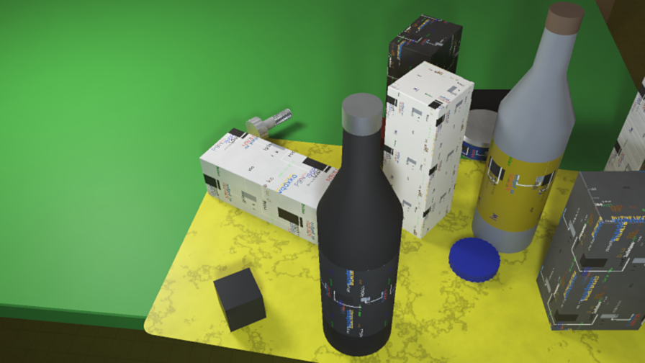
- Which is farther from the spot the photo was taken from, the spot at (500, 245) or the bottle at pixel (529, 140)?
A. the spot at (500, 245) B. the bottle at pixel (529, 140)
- A. the spot at (500, 245)
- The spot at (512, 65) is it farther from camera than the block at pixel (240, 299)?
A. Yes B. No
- A. Yes
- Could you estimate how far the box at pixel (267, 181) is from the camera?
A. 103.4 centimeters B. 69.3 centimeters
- B. 69.3 centimeters
